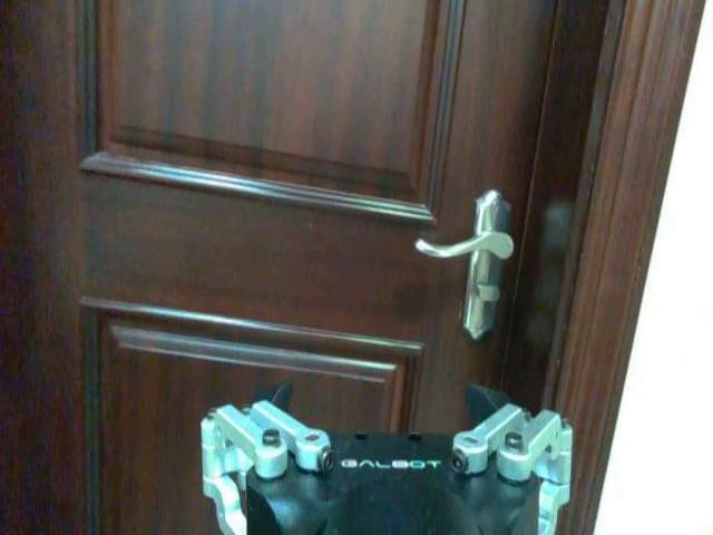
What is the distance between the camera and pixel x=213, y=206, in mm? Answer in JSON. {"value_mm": 459}
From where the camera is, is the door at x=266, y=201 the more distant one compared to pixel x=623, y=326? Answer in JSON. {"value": true}
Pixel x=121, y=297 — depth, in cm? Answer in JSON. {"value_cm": 47.3}
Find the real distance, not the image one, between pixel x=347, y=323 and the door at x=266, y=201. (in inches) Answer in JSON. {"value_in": 6.2}
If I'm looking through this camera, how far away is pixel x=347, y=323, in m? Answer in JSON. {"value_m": 0.487}
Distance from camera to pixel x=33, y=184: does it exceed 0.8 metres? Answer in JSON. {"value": false}
